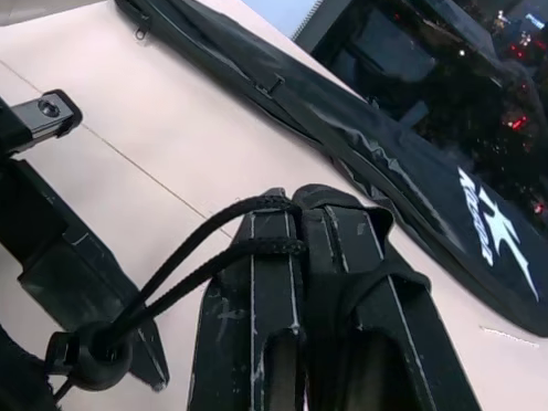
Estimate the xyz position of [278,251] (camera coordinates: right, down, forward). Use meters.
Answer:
(0.001, 0.007, 0.069)

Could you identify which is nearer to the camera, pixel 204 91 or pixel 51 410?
pixel 51 410

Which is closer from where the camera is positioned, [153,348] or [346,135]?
[153,348]

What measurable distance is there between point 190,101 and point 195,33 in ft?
0.214

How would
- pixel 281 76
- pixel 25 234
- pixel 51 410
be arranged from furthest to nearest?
pixel 281 76 → pixel 25 234 → pixel 51 410

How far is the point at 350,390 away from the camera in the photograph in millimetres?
65

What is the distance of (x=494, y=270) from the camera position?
477 millimetres

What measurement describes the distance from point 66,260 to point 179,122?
0.940 feet

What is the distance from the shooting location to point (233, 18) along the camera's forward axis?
0.536 m

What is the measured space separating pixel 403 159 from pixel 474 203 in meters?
0.135

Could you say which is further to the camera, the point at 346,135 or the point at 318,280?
the point at 346,135

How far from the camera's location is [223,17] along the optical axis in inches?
18.53

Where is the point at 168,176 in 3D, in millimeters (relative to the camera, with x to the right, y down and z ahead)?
(-84, -24, 341)

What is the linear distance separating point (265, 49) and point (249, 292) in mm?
437

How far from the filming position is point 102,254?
0.128 m

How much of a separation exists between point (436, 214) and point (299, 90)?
0.193 metres

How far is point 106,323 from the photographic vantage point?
12.1 centimetres

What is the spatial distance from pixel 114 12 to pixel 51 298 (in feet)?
1.259

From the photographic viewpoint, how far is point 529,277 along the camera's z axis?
1.709 feet

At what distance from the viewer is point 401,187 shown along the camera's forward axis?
457 millimetres

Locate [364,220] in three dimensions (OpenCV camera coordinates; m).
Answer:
(0.016, 0.002, 0.078)

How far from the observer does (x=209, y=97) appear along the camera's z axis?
44.0 cm

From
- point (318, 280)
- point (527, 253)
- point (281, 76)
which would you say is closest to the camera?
point (318, 280)
